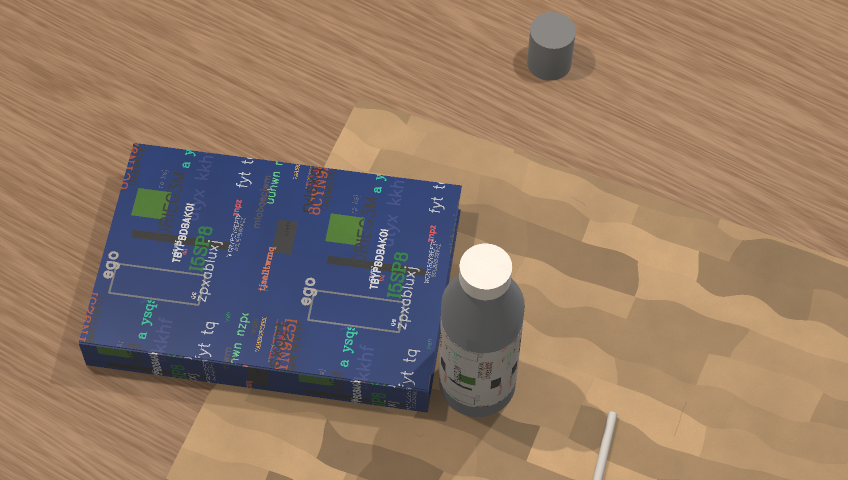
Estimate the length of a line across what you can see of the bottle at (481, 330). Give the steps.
Real size ≈ 4.8 cm
Edge pixels: (440, 328), (521, 332)
Size in the image = sqrt((521 - 440)^2 + (332 - 328)^2) = 81 px
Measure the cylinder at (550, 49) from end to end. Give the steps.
Real size ≈ 4.8 cm
Edge pixels: (547, 80), (554, 12)
Size in the image = sqrt((554 - 547)^2 + (80 - 12)^2) = 68 px
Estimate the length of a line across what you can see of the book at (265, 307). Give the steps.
Real size ≈ 15.6 cm
Edge pixels: (254, 388), (285, 163)
Size in the image = sqrt((285 - 254)^2 + (388 - 163)^2) = 227 px
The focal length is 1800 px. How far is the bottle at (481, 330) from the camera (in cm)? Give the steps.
Depth = focal length * real size / size in the image = 1800 * 4.8 / 81 = 106.7 cm
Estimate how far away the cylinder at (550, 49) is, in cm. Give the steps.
Depth = focal length * real size / size in the image = 1800 * 4.8 / 68 = 127.1 cm
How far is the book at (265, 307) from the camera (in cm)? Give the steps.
Depth = focal length * real size / size in the image = 1800 * 15.6 / 227 = 123.7 cm
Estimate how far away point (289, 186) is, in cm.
119.3
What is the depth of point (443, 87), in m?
1.275
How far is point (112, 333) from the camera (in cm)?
113.7
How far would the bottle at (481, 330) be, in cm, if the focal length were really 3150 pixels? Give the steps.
Depth = focal length * real size / size in the image = 3150 * 4.8 / 81 = 186.7 cm
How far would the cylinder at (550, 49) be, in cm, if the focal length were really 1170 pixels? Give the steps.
Depth = focal length * real size / size in the image = 1170 * 4.8 / 68 = 82.6 cm
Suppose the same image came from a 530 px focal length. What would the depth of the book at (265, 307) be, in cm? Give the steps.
Depth = focal length * real size / size in the image = 530 * 15.6 / 227 = 36.4 cm
